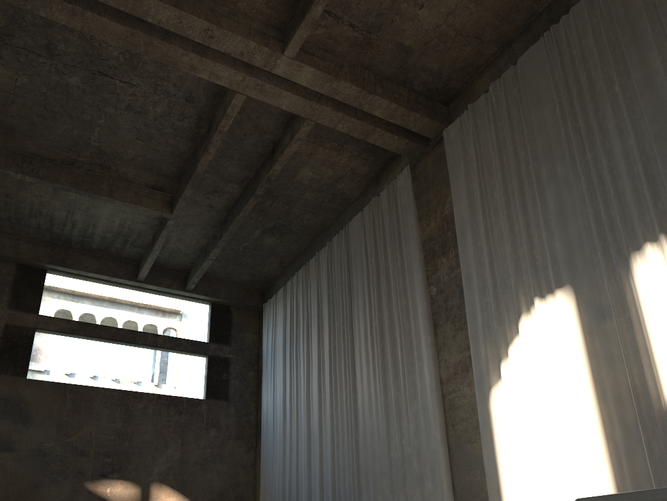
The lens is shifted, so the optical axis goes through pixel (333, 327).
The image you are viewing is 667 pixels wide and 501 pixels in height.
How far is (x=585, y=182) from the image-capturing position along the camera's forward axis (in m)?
7.88

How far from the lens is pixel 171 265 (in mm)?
16988

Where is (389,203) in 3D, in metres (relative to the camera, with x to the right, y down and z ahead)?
(1.22, -2.67, 12.35)

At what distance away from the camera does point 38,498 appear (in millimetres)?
13751

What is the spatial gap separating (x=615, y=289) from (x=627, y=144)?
1.94m

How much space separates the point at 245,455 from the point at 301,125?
381 inches

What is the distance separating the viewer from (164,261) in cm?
1677

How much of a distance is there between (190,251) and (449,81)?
8.65 meters

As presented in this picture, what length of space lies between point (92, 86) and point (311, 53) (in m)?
4.20

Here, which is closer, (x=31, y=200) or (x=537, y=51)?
(x=537, y=51)

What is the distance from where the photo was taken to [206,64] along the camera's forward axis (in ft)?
31.7

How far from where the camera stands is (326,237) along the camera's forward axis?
1528 centimetres

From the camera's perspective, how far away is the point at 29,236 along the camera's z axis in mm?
15333

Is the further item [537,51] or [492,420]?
[537,51]

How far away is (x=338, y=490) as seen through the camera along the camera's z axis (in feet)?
39.9

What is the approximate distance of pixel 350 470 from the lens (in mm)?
11974

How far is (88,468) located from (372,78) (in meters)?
11.4

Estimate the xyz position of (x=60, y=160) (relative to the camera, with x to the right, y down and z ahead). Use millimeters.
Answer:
(-5991, -3684, 12581)

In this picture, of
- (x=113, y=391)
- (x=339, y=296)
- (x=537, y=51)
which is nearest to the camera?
(x=537, y=51)

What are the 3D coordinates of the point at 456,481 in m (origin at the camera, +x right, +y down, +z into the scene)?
(2.02, 2.50, 9.38)

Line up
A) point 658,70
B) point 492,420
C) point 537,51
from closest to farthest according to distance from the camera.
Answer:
point 658,70
point 492,420
point 537,51

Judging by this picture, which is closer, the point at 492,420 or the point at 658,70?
the point at 658,70

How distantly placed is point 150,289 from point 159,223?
2575 mm
